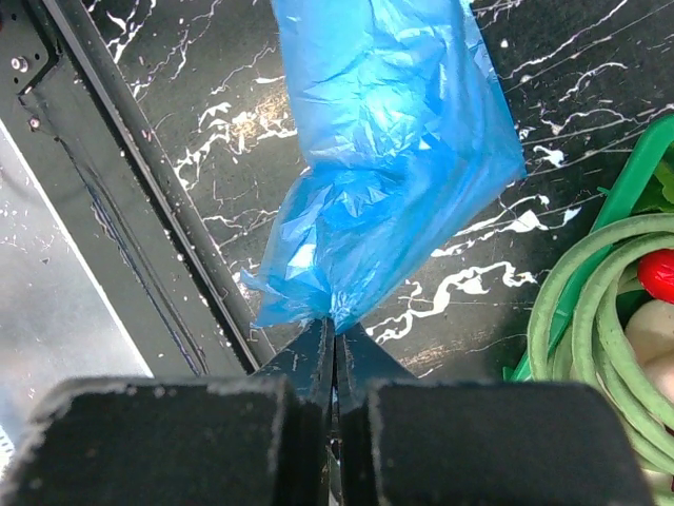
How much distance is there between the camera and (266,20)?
0.32 meters

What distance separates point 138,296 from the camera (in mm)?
440

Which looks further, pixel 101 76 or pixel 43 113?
pixel 43 113

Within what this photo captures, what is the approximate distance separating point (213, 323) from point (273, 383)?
0.41 meters

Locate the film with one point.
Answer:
(390, 158)

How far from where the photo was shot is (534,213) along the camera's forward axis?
0.30 metres

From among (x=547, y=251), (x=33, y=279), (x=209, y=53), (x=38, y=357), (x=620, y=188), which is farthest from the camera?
(x=38, y=357)

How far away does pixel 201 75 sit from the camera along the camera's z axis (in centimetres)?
35.1

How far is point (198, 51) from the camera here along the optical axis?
345 mm

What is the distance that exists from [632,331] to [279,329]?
0.28 metres

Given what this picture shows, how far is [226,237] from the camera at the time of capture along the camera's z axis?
1.271 ft

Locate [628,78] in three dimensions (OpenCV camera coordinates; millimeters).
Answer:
(181, -113, 257)

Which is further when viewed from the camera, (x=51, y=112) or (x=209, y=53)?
(x=51, y=112)

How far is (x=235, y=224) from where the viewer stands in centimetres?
38.0

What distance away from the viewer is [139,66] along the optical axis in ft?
1.21

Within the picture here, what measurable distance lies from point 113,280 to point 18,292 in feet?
0.54

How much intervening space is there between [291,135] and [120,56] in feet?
0.60

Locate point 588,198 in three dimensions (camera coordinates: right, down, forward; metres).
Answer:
(0.170, -0.040, 0.282)
